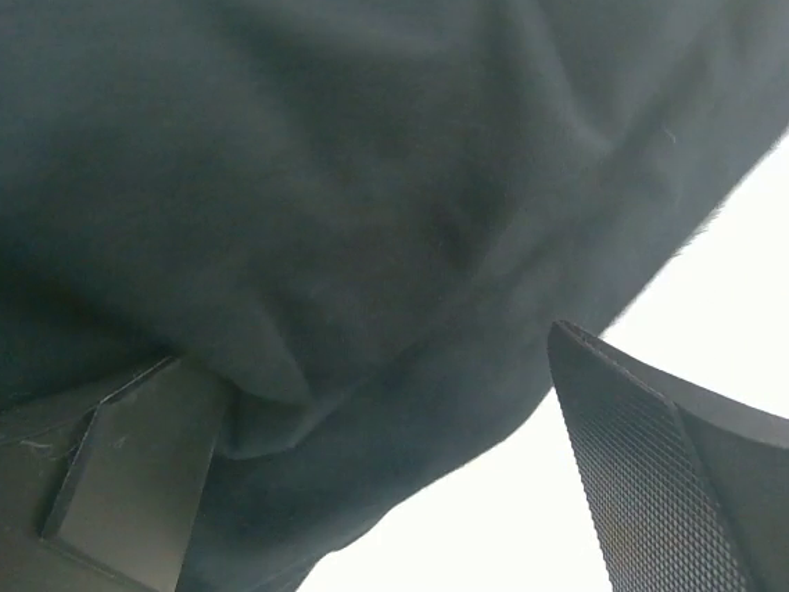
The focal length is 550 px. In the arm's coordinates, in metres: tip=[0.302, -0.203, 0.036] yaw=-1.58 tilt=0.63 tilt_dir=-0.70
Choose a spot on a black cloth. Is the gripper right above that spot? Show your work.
Black cloth: at (327, 162)
Where the gripper would land: (387, 330)
Gap right in the picture ≈ -0.017 m
Gap up in the picture ≈ 0.050 m
Picture right, in the arm's axes = (cos(yaw), sin(yaw)) = (cos(-1.58), sin(-1.58)) = (-0.009, -1.000)
Picture up, in the arm's axes = (-sin(yaw), cos(yaw)) = (1.000, -0.009)
Move = gap right × picture right + gap up × picture up = -0.017 × (-0.009, -1.000) + 0.050 × (1.000, -0.009) = (0.050, 0.017) m
New position = tip + move = (0.302, -0.203) + (0.050, 0.017) = (0.352, -0.186) m
Distance to move = √(0.050² + 0.017²) = 0.053 m
Lined up (within 0.02 m)? 0.053 ≥ 0.02, so no
